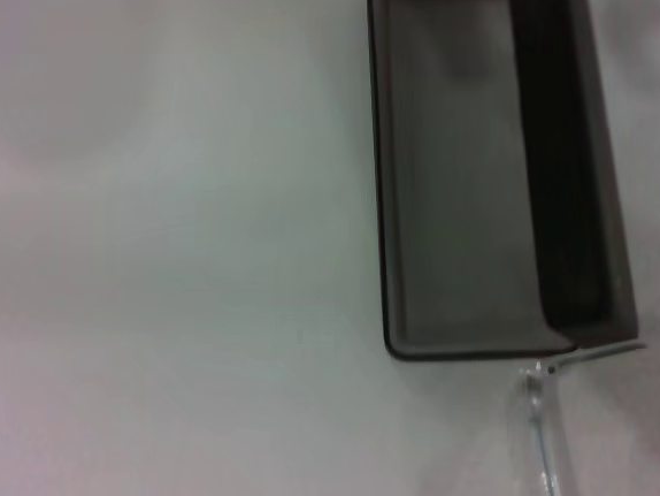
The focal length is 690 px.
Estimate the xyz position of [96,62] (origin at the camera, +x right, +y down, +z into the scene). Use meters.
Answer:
(-0.101, -0.080, 0.308)

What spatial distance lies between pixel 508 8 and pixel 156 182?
0.558 feet

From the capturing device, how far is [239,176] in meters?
0.290

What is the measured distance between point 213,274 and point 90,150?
0.076 meters

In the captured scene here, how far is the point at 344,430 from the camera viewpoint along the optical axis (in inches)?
10.18

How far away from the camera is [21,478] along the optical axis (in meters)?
0.258

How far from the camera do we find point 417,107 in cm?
29.5

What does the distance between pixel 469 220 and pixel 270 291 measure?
3.35 inches

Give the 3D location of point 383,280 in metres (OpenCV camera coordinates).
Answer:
(0.021, 0.013, 0.275)

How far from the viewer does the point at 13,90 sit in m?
0.305

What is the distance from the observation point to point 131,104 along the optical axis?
0.989 ft

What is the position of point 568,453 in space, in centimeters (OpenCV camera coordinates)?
(8.8, 7.6, 25.6)

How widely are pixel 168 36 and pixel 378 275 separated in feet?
0.465

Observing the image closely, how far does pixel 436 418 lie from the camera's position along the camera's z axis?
10.23 inches

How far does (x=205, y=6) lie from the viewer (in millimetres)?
315

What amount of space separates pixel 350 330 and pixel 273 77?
0.116 m

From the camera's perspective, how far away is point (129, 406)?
10.36 inches

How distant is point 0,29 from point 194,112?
0.096 metres
